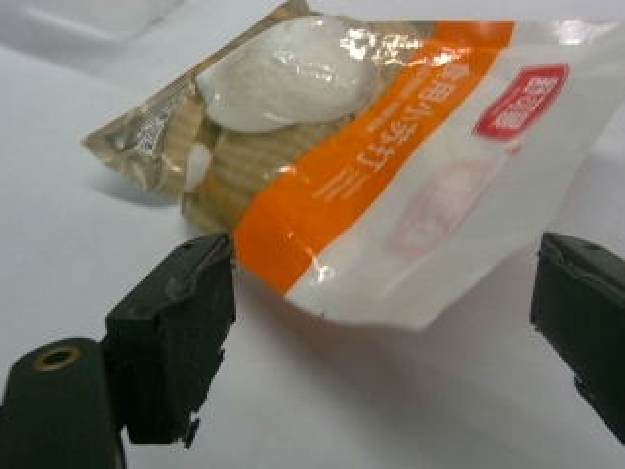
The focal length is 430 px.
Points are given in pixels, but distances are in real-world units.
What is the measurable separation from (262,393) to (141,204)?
0.371 ft

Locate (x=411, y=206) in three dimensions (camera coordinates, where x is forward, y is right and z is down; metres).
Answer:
(0.135, 0.032, -0.009)

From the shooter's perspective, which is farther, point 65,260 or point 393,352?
point 65,260

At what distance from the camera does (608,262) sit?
0.075 meters

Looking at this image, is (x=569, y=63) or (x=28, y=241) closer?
(x=569, y=63)

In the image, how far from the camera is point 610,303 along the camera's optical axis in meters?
0.068

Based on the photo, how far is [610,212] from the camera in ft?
0.555

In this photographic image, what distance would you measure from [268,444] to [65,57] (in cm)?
27.8

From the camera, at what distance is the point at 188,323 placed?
2.99 inches

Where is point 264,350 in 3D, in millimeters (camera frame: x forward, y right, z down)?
(165, -18, 45)

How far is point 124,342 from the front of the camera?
68mm

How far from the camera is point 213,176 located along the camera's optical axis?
6.98 inches

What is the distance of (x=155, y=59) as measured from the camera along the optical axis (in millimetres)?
275

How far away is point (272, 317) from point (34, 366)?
11.1 centimetres

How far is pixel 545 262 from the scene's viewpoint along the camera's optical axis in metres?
0.086

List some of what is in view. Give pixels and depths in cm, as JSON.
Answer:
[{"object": "snack bag", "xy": [374, 165], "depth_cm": 16.0}]

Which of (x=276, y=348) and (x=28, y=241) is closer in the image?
(x=276, y=348)

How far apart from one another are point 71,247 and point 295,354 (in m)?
0.122
